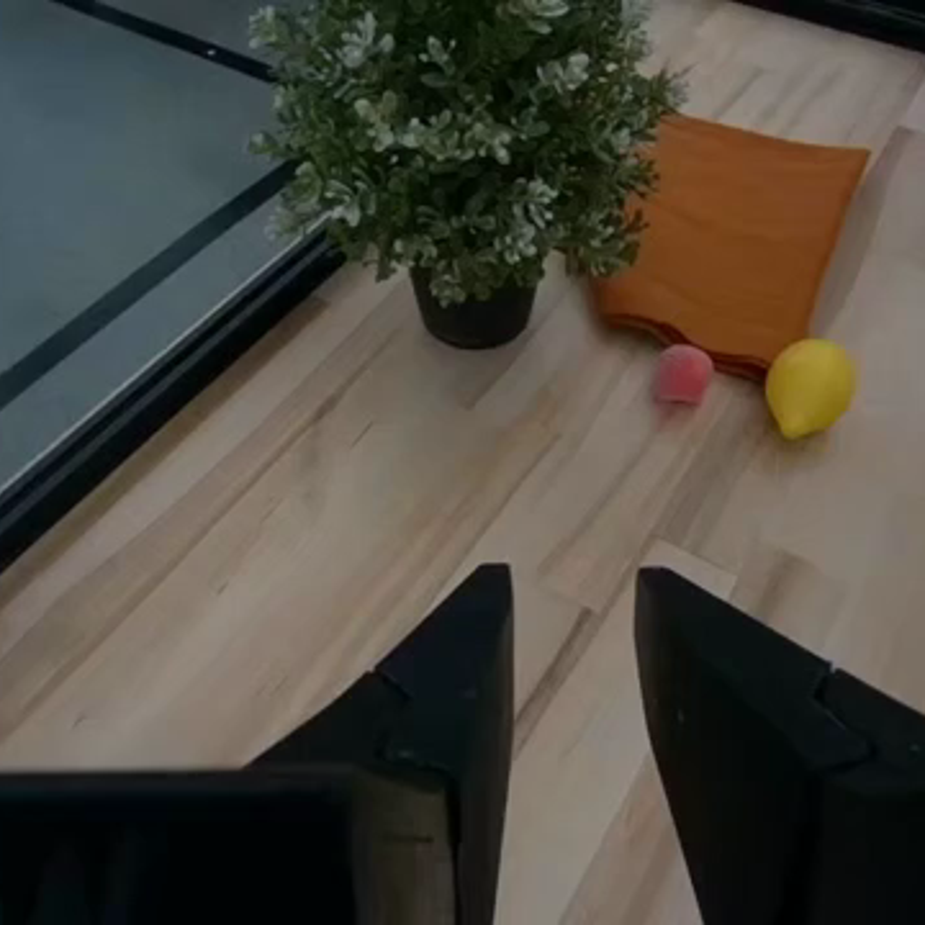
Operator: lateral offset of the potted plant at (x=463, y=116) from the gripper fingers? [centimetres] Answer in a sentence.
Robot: The left/right gap between the gripper fingers and the potted plant at (x=463, y=116) measures 2.6 centimetres to the left.
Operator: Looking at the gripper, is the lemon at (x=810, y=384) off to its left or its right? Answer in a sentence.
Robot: Aligning the TCP with the lemon at (x=810, y=384) requires a shift to the right.
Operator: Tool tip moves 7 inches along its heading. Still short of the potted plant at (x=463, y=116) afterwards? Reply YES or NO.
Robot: YES
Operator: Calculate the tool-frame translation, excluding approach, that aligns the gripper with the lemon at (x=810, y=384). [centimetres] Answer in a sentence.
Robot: The alignment correction needed for the lemon at (x=810, y=384) in the gripper's frame is 14.4 centimetres to the right and 4.6 centimetres down.
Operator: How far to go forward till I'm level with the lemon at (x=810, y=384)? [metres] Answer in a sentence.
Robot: Projected onto the approach axis, the distance from the fingertips to the lemon at (x=810, y=384) comes to 0.310 metres.
